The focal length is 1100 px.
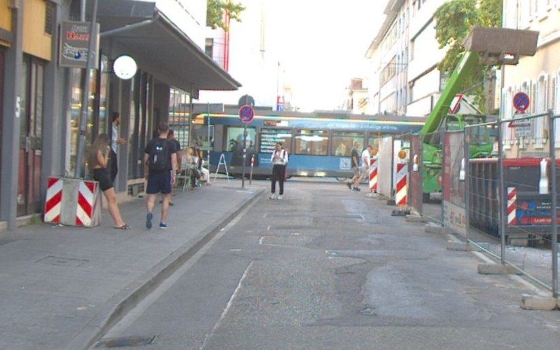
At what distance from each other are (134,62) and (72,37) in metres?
4.74

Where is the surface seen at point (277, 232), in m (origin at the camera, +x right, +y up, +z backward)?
(-0.03, -1.01, -20.30)

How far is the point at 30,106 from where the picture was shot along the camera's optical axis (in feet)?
60.4

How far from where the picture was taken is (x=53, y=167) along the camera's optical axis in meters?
19.3

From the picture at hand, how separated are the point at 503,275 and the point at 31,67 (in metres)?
8.64

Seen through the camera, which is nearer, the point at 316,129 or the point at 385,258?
the point at 385,258

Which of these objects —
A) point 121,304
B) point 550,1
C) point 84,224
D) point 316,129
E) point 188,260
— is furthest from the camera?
point 316,129

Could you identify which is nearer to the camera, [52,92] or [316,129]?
[52,92]

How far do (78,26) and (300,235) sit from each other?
5262 millimetres

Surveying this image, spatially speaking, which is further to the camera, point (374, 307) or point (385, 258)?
point (385, 258)

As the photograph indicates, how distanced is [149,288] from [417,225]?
12.0 metres

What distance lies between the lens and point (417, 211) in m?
28.9

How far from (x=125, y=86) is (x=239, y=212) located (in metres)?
3.99

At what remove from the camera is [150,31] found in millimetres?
22605

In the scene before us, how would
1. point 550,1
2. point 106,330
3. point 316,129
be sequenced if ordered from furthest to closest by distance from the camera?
point 316,129, point 550,1, point 106,330

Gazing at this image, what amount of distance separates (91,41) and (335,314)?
395 inches

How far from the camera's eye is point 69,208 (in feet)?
61.7

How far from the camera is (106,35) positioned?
2362cm

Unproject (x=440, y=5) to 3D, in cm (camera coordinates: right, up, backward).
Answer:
(857, 865, -5836)

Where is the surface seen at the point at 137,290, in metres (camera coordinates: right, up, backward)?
(-1.50, -1.17, -11.78)

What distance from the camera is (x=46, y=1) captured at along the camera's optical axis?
18.8 m

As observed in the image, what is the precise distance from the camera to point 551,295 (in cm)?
1144

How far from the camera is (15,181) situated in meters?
17.0
